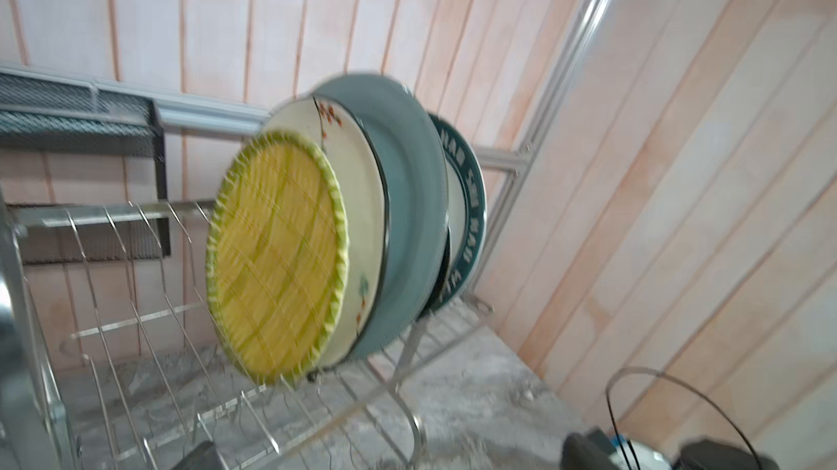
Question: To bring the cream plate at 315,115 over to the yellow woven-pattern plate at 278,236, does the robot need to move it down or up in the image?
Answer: down

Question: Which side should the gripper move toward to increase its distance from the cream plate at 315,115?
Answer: right

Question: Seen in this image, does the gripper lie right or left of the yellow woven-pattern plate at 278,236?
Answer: right

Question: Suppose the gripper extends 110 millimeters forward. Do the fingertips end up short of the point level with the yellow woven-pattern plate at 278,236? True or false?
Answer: True.

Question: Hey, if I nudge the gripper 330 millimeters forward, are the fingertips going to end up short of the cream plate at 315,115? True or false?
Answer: False.

